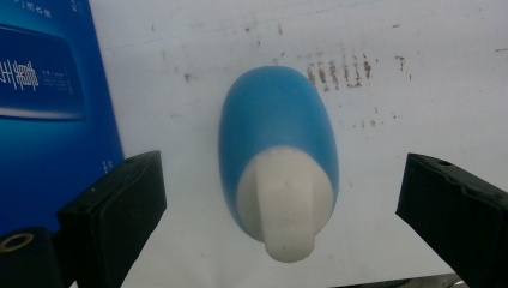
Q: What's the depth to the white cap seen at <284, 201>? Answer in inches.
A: Relative to the camera, the white cap seen at <284, 201> sits at a depth of 3.1 inches.
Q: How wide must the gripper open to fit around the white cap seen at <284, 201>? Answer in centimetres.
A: The breadth of the white cap seen at <284, 201> is about 3.2 centimetres.
